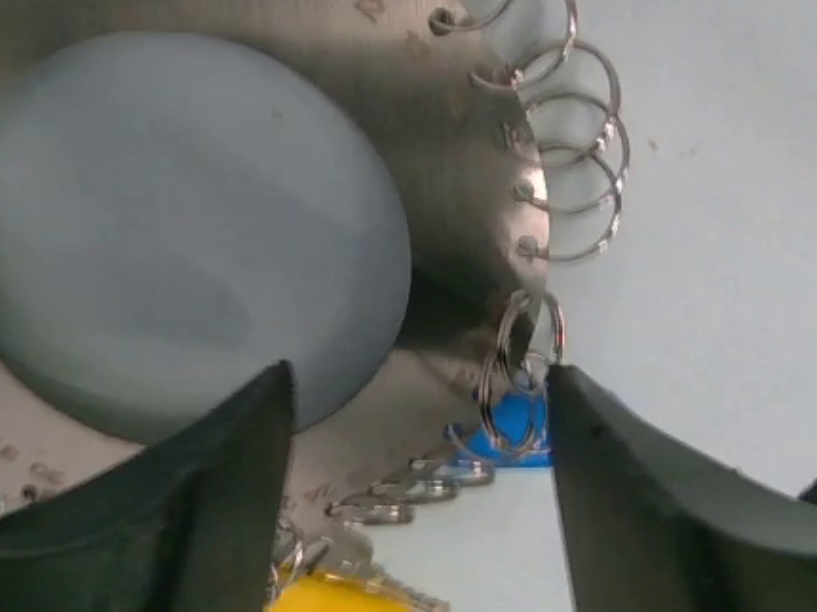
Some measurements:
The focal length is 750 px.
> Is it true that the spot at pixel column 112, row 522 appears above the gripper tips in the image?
No.
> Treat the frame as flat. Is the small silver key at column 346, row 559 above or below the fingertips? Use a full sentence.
In the frame, the small silver key at column 346, row 559 is below the fingertips.
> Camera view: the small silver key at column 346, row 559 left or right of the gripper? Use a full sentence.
To grasp the small silver key at column 346, row 559, the jaws have to slide left.
